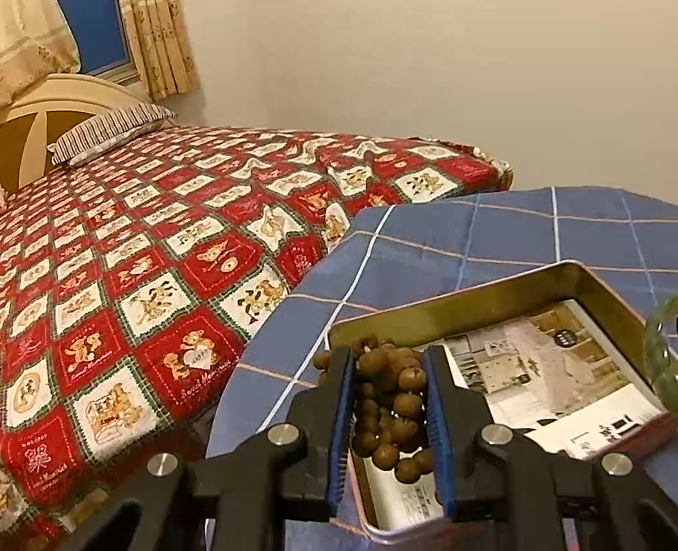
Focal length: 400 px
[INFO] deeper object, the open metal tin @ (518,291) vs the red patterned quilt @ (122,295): The red patterned quilt.
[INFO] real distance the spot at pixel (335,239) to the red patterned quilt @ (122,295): 265 millimeters.
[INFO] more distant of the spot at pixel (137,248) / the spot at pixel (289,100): The spot at pixel (289,100).
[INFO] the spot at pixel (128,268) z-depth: 483 millimeters.
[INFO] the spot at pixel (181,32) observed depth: 1818 millimeters.
